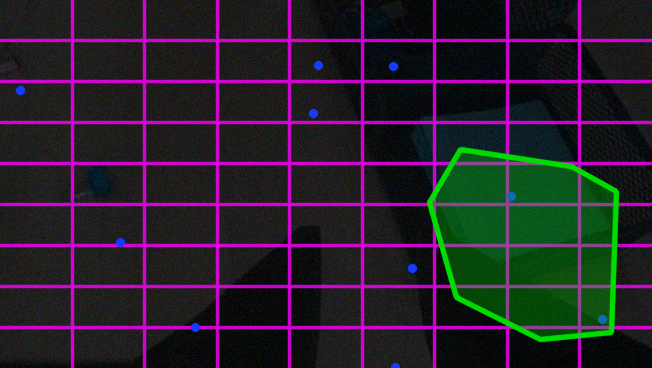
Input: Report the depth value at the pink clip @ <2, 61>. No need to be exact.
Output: 0.29 meters
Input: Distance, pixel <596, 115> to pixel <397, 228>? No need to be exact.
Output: 0.11 meters
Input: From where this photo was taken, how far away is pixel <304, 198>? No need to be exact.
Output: 0.27 meters
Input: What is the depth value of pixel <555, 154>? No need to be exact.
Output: 0.28 meters
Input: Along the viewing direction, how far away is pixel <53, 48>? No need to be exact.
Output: 0.30 meters
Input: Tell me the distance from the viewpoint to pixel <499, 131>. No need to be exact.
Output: 0.28 meters
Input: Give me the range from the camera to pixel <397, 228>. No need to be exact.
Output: 0.26 meters
